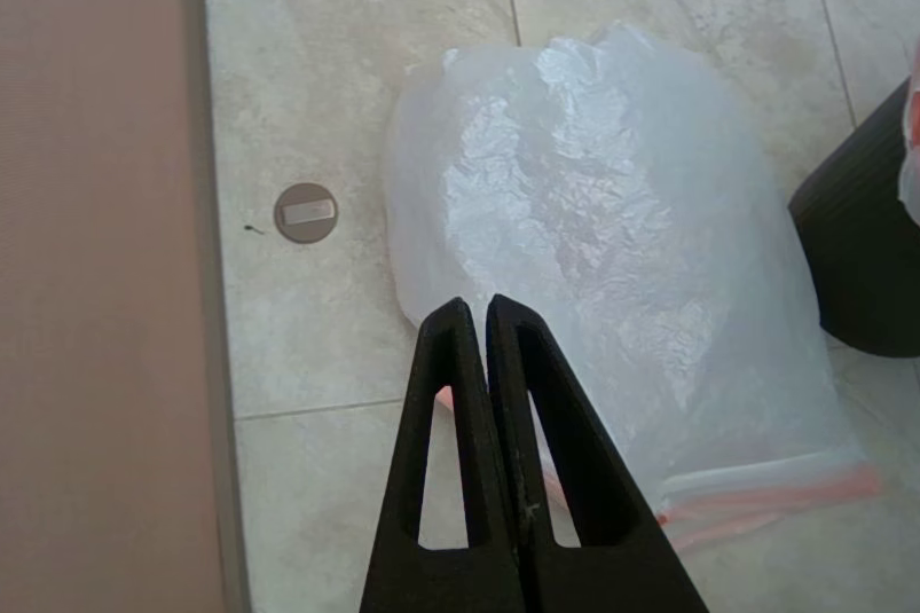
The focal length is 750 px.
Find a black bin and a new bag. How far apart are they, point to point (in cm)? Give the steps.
Black bin: pixel (864, 277), depth ≈ 57.5 cm
New bag: pixel (613, 256), depth ≈ 54.0 cm
Offset across the image ≈ 20.5 cm
Depth offset = 57.5 - 54.0 = 3.5 cm
Distance = sqrt(offset across the image^2 + depth offset^2) = sqrt(20.5^2 + 3.5^2) = 20.8 cm
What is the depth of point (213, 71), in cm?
73.2
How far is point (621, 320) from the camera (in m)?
0.539
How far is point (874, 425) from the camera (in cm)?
65.2
